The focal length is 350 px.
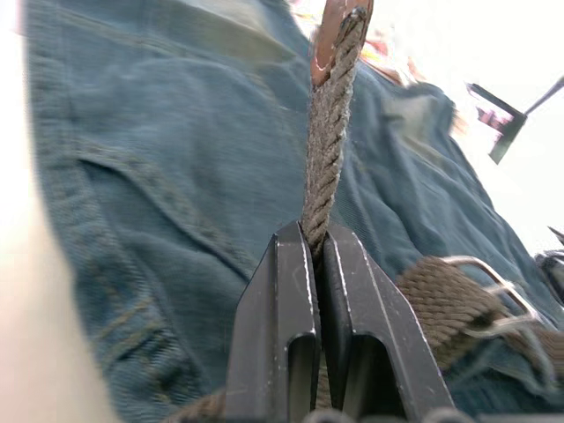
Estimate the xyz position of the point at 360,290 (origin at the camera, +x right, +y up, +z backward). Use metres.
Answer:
(0.015, -0.015, -0.066)

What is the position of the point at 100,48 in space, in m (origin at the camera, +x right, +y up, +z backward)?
(-0.101, 0.091, -0.190)

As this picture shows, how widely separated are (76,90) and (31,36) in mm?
43

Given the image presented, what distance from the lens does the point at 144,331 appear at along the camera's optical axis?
11.7 cm

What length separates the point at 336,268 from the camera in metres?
0.071

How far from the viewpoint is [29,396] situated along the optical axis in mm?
92

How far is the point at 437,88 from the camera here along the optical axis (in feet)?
1.721

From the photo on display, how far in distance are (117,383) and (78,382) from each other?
0.011m

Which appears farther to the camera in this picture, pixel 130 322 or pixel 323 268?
pixel 130 322

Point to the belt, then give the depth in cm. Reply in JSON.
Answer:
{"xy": [328, 145], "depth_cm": 7.6}

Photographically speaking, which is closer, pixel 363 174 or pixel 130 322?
pixel 130 322

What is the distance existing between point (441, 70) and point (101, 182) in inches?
25.66

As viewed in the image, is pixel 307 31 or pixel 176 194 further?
pixel 307 31

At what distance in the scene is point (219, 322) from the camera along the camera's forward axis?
135 mm

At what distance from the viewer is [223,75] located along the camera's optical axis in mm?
239

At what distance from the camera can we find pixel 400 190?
0.285 m

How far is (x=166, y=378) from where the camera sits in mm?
112

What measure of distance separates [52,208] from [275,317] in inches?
4.23
